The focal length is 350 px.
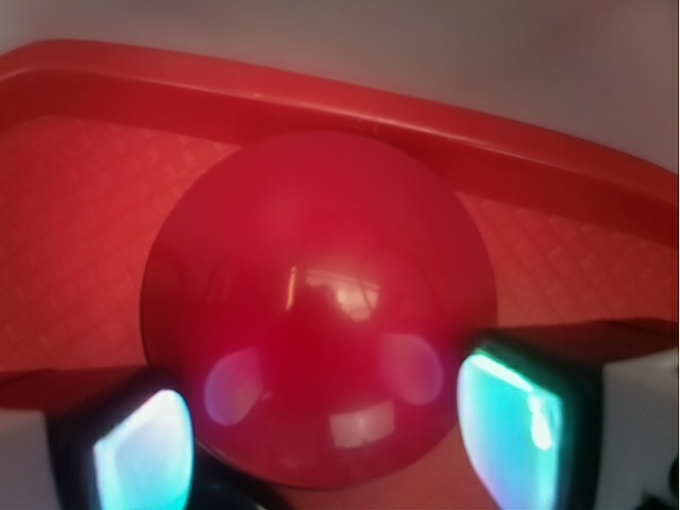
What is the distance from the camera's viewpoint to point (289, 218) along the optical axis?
7.0 centimetres

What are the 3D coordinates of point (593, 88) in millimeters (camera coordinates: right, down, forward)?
(72, -45, 86)

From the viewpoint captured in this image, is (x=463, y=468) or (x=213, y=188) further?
(x=463, y=468)

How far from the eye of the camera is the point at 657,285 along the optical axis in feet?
0.347

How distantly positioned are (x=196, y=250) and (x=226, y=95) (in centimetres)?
5.2

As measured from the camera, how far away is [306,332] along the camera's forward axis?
0.214 feet

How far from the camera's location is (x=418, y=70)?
0.093 metres

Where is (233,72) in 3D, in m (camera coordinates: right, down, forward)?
(-0.026, -0.053, 0.098)

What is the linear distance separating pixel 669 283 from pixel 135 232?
0.173 meters

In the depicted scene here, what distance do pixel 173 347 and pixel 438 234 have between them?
57 millimetres

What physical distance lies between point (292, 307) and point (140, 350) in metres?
0.056

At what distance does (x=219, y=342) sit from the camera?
6.5 cm

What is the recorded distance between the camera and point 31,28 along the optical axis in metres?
0.095

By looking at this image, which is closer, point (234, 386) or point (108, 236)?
point (234, 386)

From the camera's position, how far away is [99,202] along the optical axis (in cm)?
10.2

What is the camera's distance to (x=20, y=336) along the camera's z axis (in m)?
0.094

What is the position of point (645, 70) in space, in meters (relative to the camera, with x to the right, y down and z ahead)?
(0.081, -0.048, 0.077)

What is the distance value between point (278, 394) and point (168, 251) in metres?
0.036

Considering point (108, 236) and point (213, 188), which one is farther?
point (108, 236)

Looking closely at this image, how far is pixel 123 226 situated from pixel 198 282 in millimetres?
50

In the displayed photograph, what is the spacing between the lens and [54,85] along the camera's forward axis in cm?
9.9
